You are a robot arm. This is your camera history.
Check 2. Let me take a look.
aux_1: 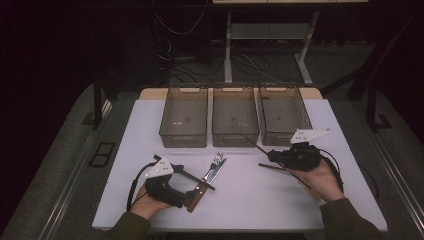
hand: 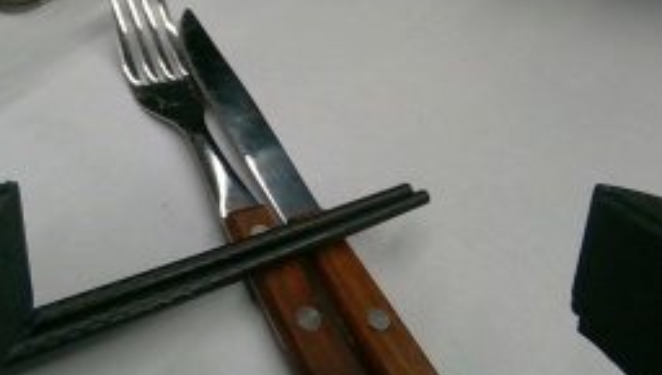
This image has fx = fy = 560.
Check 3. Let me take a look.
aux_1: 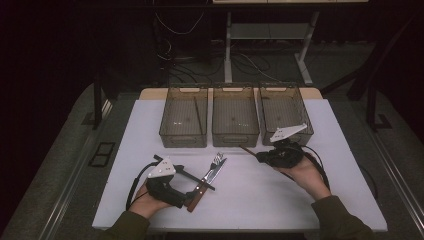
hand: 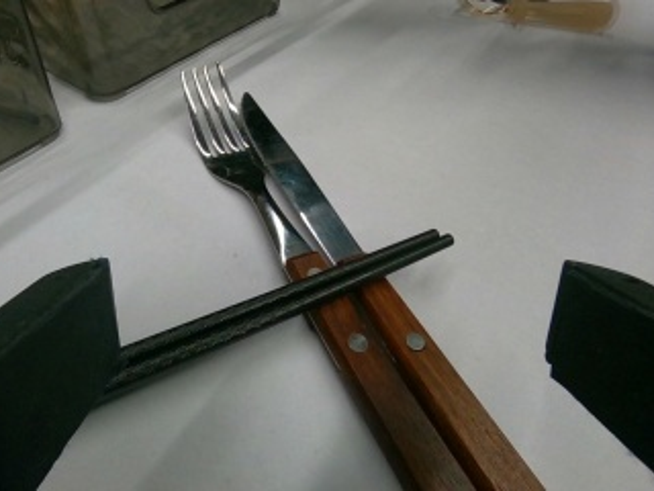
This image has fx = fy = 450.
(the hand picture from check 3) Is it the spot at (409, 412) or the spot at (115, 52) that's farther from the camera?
the spot at (115, 52)
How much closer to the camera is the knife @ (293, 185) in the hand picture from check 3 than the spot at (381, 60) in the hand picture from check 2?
2.4 inches
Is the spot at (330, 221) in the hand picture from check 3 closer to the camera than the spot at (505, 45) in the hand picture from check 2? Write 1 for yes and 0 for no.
1
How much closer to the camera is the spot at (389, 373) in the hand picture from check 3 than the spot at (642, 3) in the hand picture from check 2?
8.4 inches
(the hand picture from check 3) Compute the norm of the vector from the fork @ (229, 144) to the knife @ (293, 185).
1.4 inches
